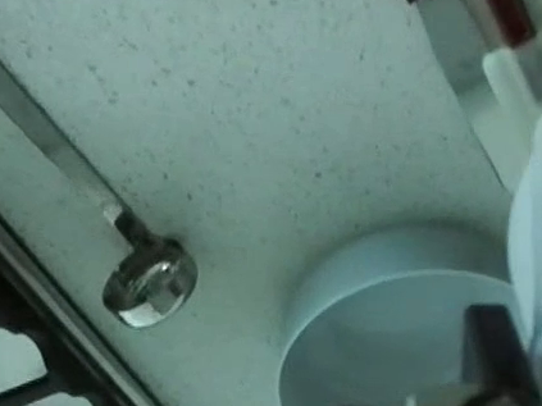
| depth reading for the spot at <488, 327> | 15.5 cm |
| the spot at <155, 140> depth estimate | 53.1 cm |
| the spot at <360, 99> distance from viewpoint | 52.1 cm |
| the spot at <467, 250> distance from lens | 54.8 cm |
